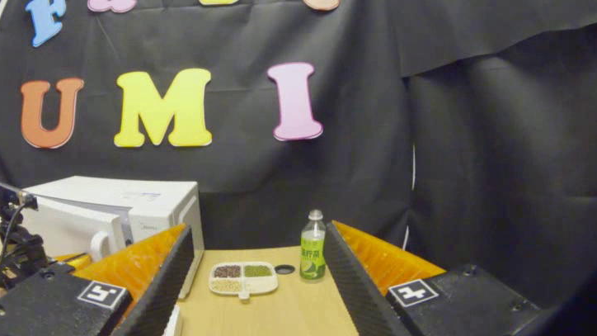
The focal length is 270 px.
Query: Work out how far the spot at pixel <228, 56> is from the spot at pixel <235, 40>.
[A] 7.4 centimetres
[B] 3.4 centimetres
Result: A
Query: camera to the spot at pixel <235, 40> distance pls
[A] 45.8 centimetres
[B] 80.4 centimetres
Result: B
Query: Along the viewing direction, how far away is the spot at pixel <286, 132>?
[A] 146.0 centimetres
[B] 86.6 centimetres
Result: B
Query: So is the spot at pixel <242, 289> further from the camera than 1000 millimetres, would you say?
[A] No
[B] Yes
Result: A
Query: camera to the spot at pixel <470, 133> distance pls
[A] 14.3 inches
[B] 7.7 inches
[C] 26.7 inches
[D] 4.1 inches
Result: C
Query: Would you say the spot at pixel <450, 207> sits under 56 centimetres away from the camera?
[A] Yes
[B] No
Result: B
